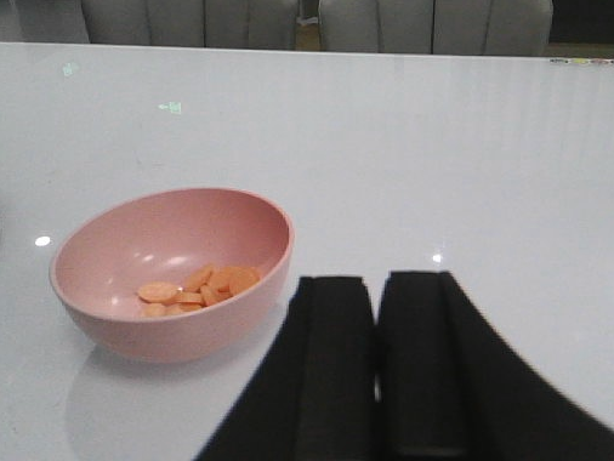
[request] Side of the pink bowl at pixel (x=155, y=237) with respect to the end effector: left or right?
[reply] Left.
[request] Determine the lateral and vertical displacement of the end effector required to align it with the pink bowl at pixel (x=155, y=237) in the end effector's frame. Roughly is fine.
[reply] Left by 6 in / down by 5 in.
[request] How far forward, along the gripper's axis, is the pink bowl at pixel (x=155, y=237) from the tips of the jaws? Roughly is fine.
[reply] 10 in.
